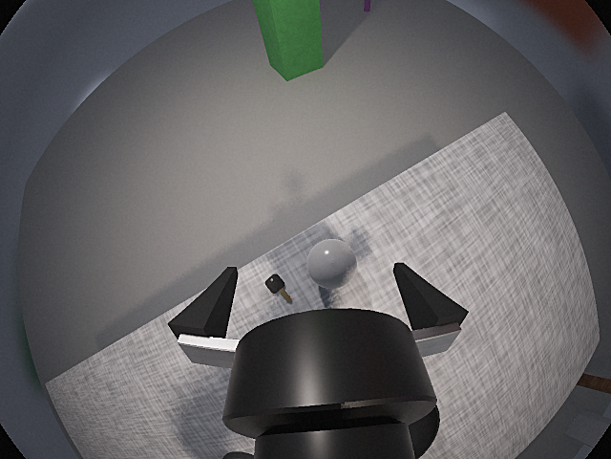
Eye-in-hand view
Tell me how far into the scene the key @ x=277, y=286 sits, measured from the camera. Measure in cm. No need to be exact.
28 centimeters.
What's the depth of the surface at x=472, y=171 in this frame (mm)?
291 millimeters.
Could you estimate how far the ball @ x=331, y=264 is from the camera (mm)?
223 millimeters.
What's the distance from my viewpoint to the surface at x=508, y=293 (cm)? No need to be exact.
24 centimeters.
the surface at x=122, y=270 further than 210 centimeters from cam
No.
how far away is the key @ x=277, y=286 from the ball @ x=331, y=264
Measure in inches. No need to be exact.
3 inches.
